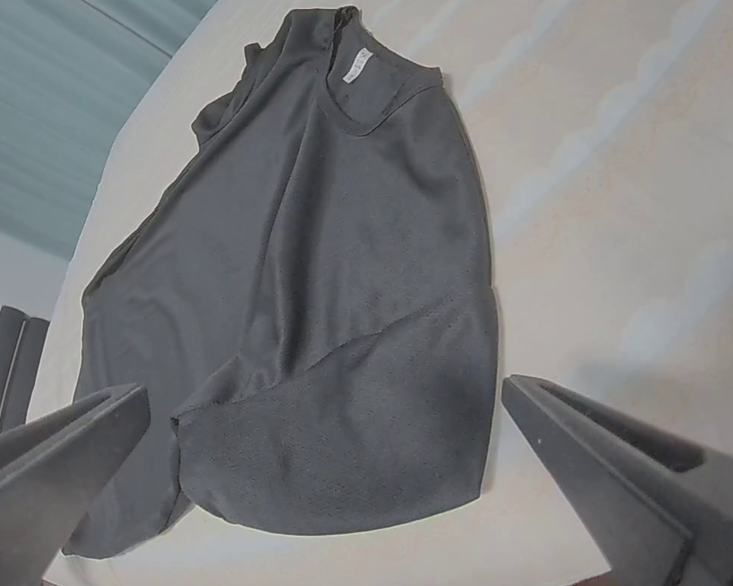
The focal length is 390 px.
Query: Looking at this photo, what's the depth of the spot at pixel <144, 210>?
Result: 52.9 cm
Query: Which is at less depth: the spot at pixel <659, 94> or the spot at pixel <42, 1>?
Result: the spot at pixel <659, 94>
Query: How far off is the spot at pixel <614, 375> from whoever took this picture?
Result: 12.7 cm
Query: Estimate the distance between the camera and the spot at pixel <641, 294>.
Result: 12.6 cm
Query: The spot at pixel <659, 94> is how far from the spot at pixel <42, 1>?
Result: 193.8 cm
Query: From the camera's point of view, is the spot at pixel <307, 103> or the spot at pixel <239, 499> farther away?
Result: the spot at pixel <307, 103>
